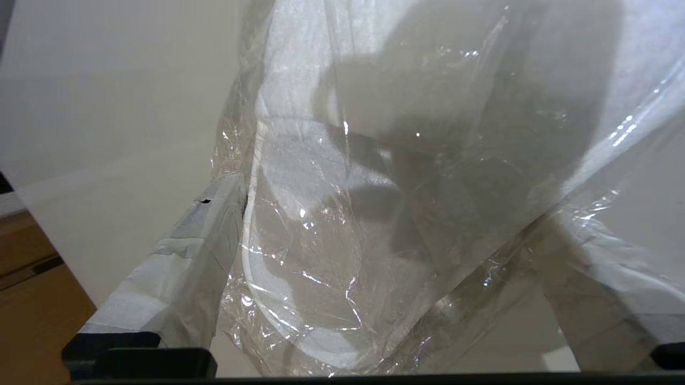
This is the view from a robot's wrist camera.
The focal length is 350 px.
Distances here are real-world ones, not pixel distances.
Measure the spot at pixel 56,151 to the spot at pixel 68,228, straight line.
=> About 7.6 cm
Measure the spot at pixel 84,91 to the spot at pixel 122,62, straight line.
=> About 5.1 cm
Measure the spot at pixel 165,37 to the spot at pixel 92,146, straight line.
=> About 12.0 cm
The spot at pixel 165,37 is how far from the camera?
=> About 18.6 cm
